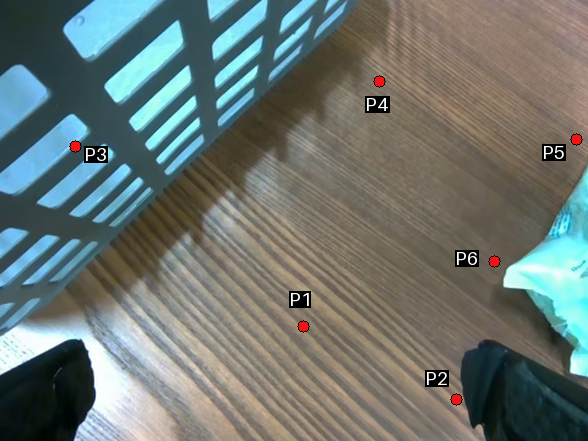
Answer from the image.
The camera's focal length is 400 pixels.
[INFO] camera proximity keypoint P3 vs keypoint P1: keypoint P3
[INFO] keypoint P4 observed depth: 10.6 in
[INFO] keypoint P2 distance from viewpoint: 9.1 in
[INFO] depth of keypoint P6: 9.8 in
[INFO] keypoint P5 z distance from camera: 10.6 in
